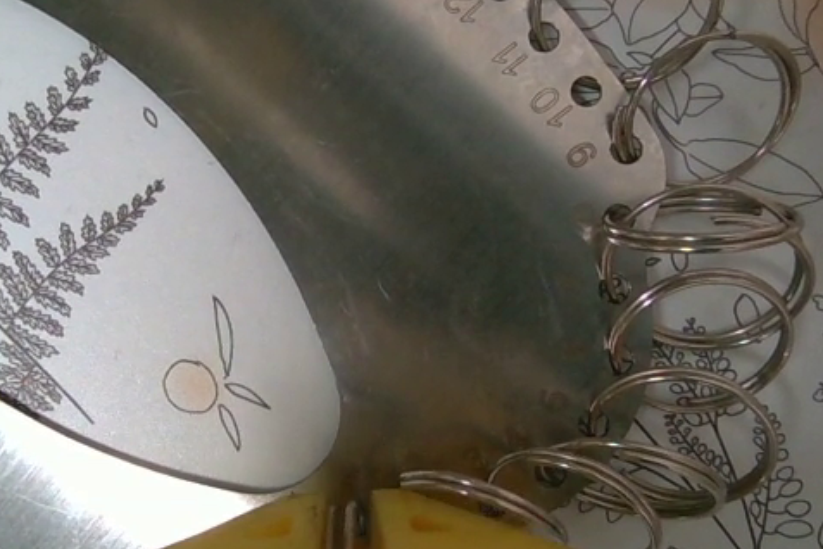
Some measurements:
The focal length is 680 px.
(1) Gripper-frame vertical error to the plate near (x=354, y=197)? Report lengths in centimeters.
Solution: up by 3.9
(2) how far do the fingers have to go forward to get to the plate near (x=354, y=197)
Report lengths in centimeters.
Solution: 2.5
